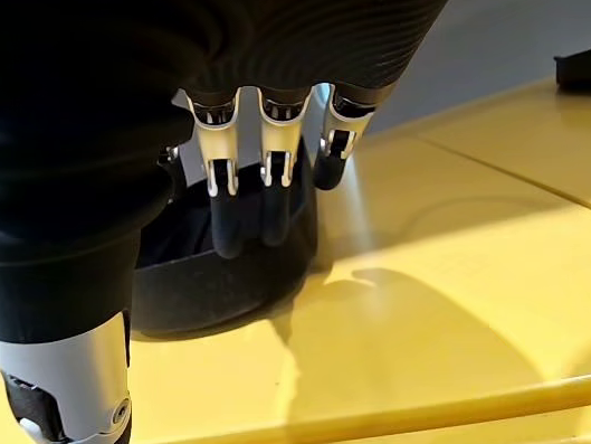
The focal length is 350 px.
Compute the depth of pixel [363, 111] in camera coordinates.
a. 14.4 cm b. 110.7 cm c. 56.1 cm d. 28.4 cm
a.
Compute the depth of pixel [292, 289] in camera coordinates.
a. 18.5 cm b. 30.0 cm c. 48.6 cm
a.
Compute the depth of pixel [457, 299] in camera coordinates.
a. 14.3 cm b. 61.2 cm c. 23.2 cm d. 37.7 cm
a.
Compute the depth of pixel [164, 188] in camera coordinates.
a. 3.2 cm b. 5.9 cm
b.
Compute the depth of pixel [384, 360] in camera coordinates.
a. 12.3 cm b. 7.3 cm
a.
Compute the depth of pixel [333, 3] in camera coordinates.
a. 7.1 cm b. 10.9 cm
a.
